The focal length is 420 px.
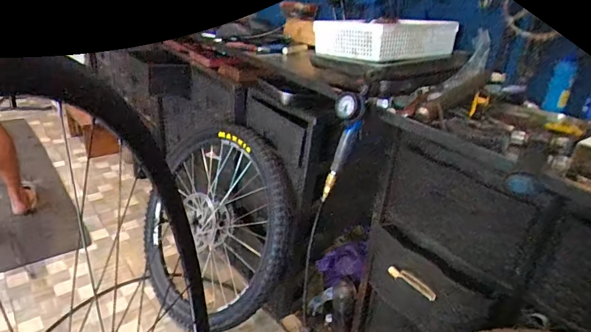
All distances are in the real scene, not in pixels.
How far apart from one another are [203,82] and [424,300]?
3.755 feet

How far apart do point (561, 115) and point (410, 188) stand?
1.240 feet

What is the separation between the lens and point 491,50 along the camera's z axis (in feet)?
3.589

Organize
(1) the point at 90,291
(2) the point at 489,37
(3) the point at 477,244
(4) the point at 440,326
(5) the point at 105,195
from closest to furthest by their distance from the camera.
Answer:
(3) the point at 477,244 → (4) the point at 440,326 → (2) the point at 489,37 → (1) the point at 90,291 → (5) the point at 105,195

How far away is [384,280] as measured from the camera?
1.067m

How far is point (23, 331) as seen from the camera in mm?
1392

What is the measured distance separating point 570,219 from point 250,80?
102.5 cm

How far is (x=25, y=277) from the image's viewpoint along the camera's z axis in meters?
1.601

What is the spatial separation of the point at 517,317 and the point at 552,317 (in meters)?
0.067

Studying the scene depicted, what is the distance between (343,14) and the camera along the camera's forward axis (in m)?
1.470

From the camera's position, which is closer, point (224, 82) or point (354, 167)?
point (354, 167)

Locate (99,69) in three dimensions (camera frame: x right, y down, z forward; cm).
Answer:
(-118.6, -58.6, 253.3)

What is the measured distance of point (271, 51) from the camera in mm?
1498

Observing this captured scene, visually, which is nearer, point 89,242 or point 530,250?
point 530,250

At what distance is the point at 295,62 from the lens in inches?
56.49

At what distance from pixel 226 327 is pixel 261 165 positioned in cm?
53.4

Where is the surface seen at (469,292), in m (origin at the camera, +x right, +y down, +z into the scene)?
(0.347, 0.252, 0.833)

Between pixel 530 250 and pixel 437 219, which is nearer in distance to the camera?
pixel 530 250

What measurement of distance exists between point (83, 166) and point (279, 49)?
1.516 m

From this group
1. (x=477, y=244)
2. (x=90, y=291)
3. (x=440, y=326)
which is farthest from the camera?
(x=90, y=291)

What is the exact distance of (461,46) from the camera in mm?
1152

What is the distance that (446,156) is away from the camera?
2.717ft

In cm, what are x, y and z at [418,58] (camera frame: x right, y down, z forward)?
(32.8, -28.6, 111.2)
